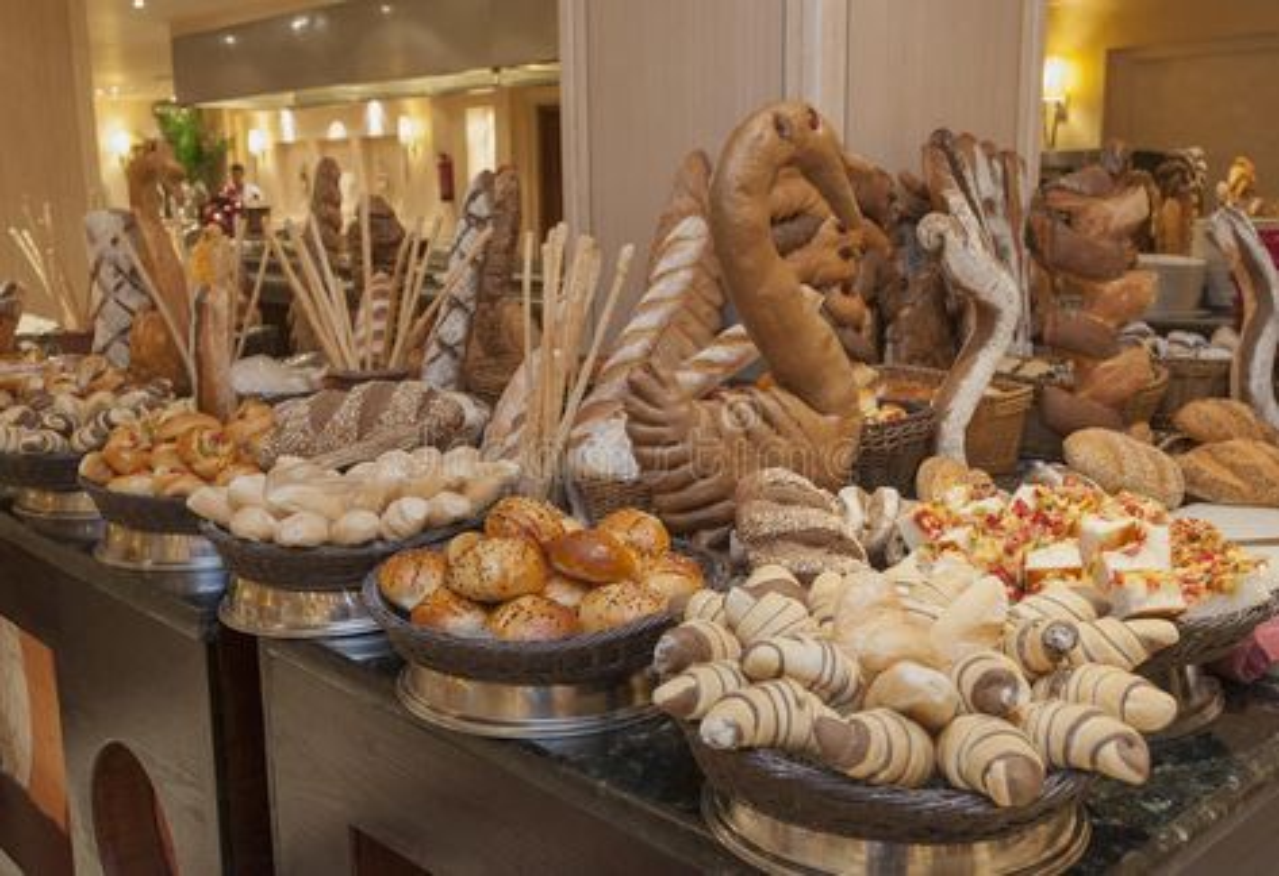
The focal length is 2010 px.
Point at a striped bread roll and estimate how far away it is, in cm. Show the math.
Location: (1112, 696)
Edge pixels: (1039, 679), (1174, 712)
Size in the image = √((1174 - 1039)² + (712 - 679)²) = 139 px
Actual size ≈ 10.3 cm
Depth = focal length × actual size / size in the image = 2010 × 10.3 / 139 = 148.9 cm
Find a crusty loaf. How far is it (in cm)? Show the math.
Location: (1126, 466)
Edge pixels: (1066, 442), (1183, 488)
Size in the image = √((1183 - 1066)² + (488 - 442)²) = 126 px
Actual size ≈ 14.6 cm
Depth = focal length × actual size / size in the image = 2010 × 14.6 / 126 = 232.9 cm
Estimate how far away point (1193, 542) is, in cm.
182.7
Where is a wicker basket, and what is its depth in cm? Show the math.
Location: (869, 801)
Edge pixels: (707, 780), (1080, 801)
Size in the image = √((1080 - 707)² + (801 - 780)²) = 374 px
Actual size ≈ 26.9 cm
Depth = focal length × actual size / size in the image = 2010 × 26.9 / 374 = 144.6 cm
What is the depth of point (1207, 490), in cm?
238.5
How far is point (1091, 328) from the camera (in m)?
2.550
